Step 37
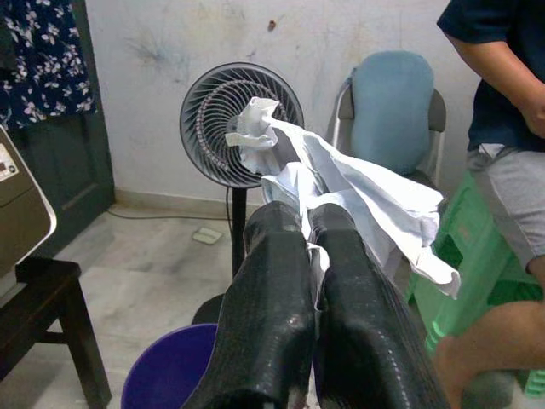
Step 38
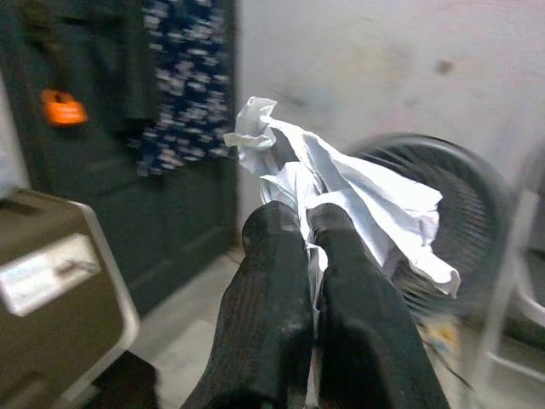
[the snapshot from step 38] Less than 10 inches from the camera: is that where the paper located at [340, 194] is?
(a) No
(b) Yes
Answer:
b
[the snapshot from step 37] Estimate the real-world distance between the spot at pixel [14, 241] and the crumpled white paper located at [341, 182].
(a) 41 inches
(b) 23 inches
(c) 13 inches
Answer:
b
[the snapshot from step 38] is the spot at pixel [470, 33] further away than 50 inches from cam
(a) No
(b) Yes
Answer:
a
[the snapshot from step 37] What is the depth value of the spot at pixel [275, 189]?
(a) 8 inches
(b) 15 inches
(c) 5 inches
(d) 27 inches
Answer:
c
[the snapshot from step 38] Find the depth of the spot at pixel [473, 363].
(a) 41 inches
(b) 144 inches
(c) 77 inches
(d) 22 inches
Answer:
a
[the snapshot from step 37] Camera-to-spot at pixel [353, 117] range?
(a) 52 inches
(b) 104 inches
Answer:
a
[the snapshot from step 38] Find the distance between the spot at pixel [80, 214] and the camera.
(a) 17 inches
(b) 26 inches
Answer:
a
